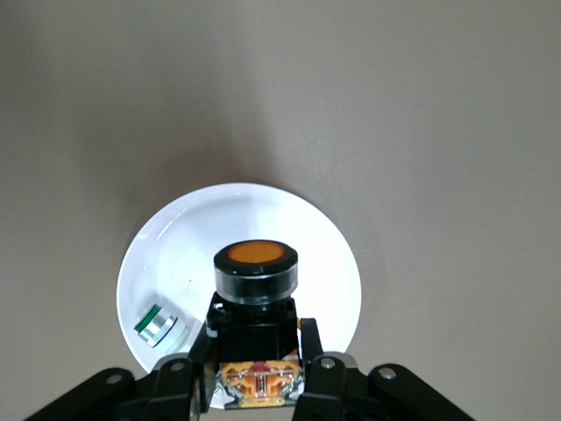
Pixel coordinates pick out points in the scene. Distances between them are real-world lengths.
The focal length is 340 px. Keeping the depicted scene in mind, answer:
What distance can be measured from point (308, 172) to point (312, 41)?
0.09m

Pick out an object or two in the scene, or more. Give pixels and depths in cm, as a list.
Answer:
- white plate [175, 254]: 25.7 cm
- orange switch [255, 303]: 13.4 cm

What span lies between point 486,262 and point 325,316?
0.473 ft

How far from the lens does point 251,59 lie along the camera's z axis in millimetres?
241

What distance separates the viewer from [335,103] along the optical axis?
25.1cm

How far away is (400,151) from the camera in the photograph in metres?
0.26

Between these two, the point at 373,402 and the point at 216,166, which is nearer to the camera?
the point at 373,402

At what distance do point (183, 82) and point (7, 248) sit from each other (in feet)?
0.60

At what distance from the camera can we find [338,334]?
273mm

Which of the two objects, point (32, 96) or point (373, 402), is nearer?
point (373, 402)

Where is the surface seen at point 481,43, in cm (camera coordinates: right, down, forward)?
(14.8, -12.5, 25.0)

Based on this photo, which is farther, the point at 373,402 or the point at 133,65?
the point at 133,65

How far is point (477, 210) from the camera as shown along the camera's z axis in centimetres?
27.4

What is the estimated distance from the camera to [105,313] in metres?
0.27

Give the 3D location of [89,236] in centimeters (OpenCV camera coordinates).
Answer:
(-14.7, 1.9, 25.7)

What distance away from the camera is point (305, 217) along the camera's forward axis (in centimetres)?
25.6

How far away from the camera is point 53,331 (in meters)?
0.27

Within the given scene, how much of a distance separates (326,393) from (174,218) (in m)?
0.18
